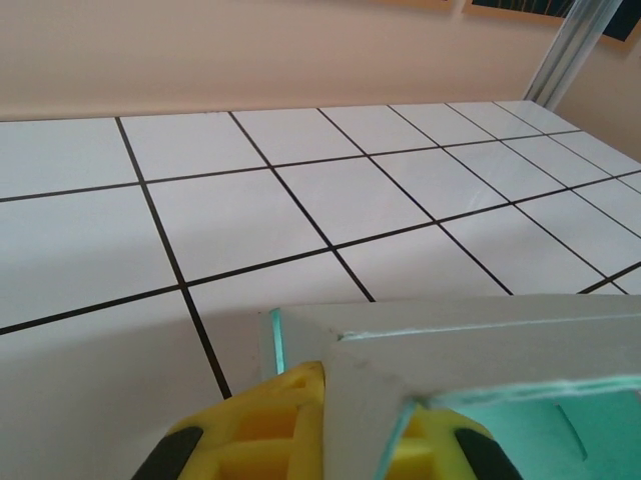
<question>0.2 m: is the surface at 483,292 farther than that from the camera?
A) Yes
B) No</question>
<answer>A)</answer>
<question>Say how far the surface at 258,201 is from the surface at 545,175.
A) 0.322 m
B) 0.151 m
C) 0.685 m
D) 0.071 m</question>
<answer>A)</answer>
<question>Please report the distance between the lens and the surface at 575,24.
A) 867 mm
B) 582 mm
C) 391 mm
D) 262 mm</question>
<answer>B)</answer>
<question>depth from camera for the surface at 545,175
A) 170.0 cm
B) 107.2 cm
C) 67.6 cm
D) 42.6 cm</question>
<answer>D)</answer>
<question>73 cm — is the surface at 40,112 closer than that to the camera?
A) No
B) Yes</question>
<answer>B)</answer>
